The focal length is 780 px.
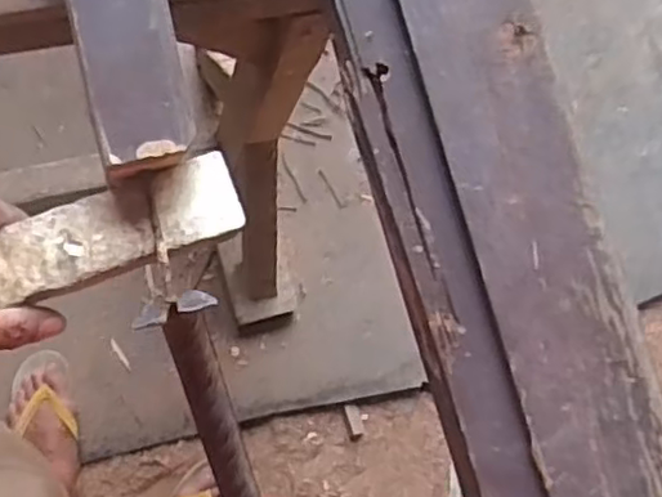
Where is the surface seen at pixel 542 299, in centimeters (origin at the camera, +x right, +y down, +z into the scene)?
(13.1, 3.3, 53.5)

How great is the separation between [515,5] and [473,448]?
0.951ft

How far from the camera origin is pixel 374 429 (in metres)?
1.310

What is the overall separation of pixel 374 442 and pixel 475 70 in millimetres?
885

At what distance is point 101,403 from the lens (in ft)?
3.957

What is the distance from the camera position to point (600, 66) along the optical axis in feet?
4.619

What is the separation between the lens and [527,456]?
53.2cm

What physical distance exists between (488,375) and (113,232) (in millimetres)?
261

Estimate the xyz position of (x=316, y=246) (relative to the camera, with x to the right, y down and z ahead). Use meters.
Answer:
(-0.029, -0.003, 1.301)

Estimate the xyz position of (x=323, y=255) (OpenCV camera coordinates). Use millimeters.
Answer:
(-16, 12, 1304)

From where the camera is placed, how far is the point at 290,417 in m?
1.274

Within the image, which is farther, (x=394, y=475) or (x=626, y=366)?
(x=394, y=475)

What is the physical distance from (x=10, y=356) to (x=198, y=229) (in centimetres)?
83.1

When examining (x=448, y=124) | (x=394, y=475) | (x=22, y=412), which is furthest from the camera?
(x=394, y=475)

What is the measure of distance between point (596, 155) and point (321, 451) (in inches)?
26.37

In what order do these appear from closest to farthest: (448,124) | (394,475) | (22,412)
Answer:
(448,124)
(22,412)
(394,475)

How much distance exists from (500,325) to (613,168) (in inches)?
37.45

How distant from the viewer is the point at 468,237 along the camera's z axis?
531 millimetres

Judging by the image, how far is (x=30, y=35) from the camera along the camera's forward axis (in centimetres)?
55.8

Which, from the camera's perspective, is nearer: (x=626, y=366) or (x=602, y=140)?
(x=626, y=366)

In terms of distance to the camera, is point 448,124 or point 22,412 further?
point 22,412

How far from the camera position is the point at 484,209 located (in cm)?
53.1

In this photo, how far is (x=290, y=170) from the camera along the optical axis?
1.298m
